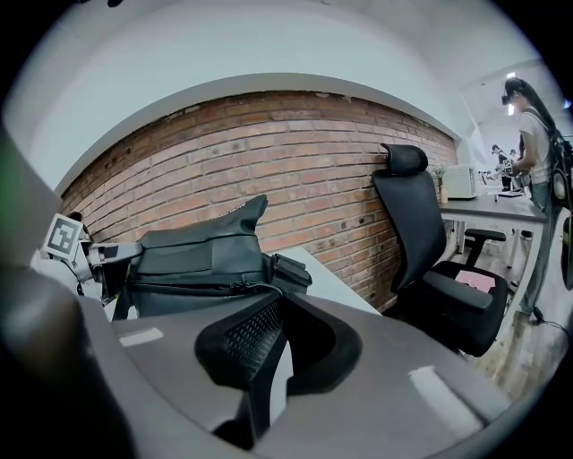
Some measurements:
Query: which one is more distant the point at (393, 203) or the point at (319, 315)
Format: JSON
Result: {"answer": "point at (393, 203)"}
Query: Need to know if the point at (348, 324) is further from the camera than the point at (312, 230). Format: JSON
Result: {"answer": false}
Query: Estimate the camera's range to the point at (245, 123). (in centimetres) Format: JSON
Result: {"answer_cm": 48.5}
